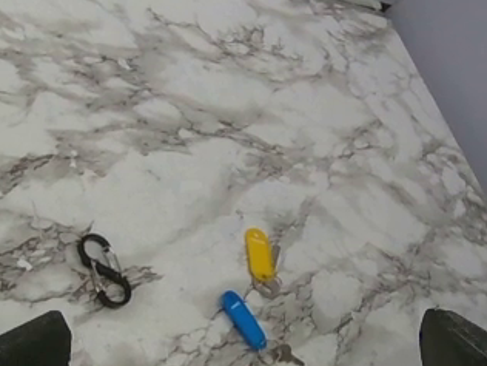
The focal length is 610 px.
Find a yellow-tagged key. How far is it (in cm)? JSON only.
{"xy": [259, 247], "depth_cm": 48.1}
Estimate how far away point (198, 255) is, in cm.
44.2
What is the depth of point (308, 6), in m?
0.74
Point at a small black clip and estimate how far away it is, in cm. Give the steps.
Location: (105, 267)
Edge pixels: (85, 235), (121, 307)
Size in the image = √((121 − 85)² + (307 − 235)²) = 80 px
True size ≈ 5.2 cm
Depth = focal length × true size ÷ size in the image = 610 × 5.2 ÷ 80 = 39.6 cm
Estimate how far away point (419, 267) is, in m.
0.63
